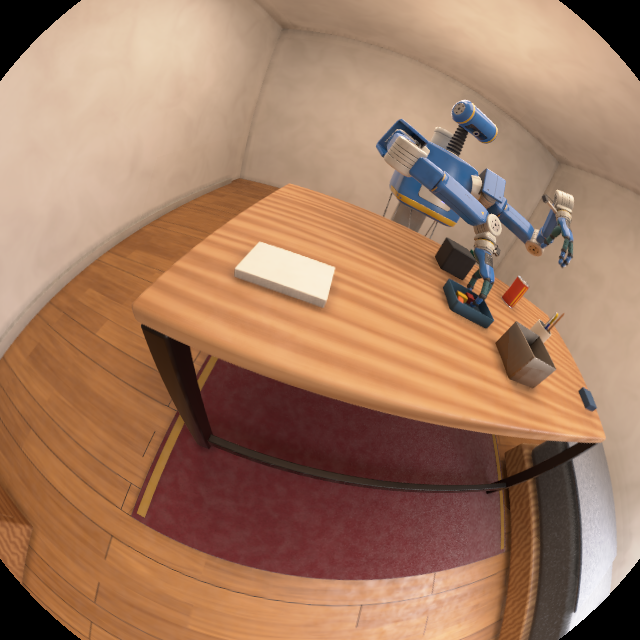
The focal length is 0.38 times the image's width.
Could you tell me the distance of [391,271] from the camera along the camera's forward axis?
56.9 centimetres

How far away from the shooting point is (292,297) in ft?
1.276

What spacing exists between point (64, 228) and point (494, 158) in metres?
4.782

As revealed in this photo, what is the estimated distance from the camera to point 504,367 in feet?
1.474

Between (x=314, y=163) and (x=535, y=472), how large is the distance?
156.09 inches

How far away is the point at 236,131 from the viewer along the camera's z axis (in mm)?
2412

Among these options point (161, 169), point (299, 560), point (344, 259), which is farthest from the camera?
point (161, 169)

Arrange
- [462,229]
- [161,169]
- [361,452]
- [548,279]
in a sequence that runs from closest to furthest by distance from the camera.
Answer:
[361,452]
[161,169]
[548,279]
[462,229]

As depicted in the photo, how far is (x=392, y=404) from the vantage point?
308mm

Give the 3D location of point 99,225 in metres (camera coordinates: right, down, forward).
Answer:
(-1.680, -0.720, 1.181)

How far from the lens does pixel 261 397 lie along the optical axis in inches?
40.65

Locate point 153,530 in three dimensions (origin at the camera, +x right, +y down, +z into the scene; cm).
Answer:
(-61.0, 77.1, 48.2)

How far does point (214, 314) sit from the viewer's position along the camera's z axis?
315 millimetres

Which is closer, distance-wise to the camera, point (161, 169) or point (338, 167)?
point (161, 169)

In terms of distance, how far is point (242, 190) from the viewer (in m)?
2.836

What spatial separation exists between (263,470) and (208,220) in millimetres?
2152

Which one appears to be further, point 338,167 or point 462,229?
point 462,229

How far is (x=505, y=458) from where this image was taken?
1055 mm

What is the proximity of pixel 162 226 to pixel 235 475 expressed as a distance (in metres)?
2.084

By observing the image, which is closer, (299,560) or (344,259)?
(344,259)

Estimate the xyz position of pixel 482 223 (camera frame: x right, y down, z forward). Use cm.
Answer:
(46.9, -27.9, 54.6)

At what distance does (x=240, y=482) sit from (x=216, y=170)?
329.1cm

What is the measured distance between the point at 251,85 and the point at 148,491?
4.001 metres
